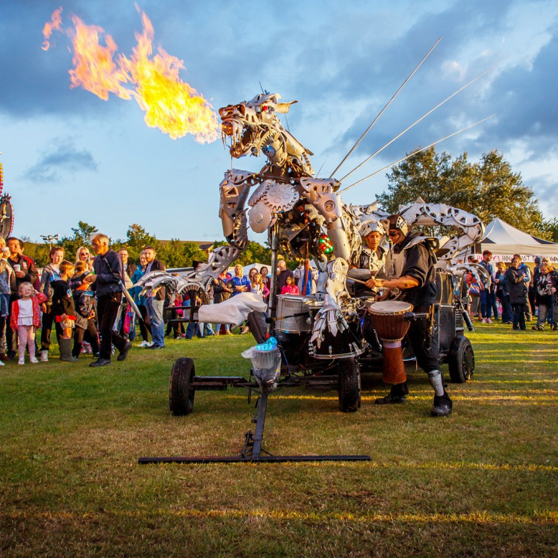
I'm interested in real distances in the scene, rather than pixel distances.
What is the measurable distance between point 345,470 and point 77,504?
175 cm

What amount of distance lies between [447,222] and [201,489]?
21.1ft

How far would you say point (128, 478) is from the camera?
11.4 feet

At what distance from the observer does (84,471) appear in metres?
3.62

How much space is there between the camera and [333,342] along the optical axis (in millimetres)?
5195

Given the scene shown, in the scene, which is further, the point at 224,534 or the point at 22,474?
the point at 22,474

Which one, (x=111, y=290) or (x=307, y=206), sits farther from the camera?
(x=111, y=290)

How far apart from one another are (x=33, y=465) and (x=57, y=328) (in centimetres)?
611

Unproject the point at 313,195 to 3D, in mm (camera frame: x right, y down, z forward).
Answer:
(359, -866, 5355)

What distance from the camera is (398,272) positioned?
228 inches

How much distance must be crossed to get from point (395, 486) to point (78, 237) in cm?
3068

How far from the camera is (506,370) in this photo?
7.79 m

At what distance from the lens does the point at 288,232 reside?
5.66m

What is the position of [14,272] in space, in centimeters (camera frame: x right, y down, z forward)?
(-472, -12, 920)

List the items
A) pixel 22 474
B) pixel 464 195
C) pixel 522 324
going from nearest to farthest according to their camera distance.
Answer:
pixel 22 474, pixel 522 324, pixel 464 195

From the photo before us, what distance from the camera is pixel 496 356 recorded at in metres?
9.33

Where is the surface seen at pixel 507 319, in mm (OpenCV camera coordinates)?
(7551, 1344, 17062)

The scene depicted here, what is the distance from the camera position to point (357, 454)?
3980mm

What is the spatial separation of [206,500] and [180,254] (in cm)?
3833

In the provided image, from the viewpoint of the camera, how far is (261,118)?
530 centimetres

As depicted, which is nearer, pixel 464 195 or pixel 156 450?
pixel 156 450

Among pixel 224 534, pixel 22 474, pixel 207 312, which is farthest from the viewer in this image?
pixel 207 312

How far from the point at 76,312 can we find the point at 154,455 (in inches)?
240
